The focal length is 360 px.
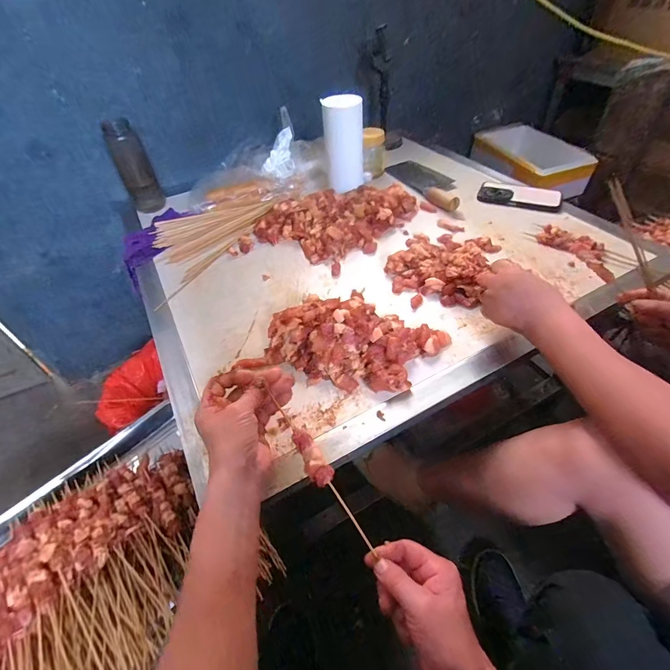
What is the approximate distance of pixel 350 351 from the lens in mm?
493

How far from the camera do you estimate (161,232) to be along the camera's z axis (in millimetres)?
759

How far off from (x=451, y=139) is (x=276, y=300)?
1.003 metres

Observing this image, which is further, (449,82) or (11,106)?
(449,82)

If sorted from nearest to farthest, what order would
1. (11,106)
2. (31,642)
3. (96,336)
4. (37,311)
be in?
(31,642) → (11,106) → (37,311) → (96,336)

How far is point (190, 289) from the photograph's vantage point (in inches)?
26.20

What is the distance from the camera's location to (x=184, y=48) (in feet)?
2.566

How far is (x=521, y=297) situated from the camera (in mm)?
463

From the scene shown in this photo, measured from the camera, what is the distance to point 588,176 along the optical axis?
3.848 feet

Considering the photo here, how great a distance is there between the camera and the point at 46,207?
857 mm

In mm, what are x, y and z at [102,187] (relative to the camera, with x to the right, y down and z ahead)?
(-558, -354, 867)

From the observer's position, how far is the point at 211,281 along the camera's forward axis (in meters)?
0.674

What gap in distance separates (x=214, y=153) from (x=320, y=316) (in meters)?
0.662

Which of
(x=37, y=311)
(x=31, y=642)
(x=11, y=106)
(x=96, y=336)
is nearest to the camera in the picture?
(x=31, y=642)

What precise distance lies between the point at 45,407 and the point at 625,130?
6.468 feet

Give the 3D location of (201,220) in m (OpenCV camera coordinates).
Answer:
(-0.291, -0.251, 0.789)

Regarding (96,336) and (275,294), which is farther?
(96,336)

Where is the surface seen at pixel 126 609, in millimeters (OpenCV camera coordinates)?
(-274, 361, 475)

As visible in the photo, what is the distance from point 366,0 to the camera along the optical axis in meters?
0.889

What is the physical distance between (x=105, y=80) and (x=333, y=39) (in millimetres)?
539

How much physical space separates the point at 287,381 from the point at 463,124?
3.971 feet

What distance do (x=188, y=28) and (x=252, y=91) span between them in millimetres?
172

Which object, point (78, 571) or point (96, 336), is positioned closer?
point (78, 571)
